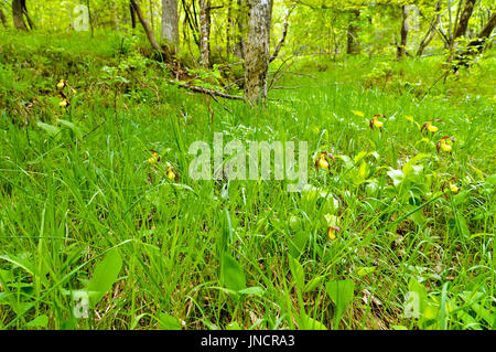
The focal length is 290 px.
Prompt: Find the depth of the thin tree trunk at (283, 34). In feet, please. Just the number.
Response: 11.6

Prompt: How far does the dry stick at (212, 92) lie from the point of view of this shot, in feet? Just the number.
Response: 10.5

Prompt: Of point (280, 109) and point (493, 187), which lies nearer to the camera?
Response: point (493, 187)

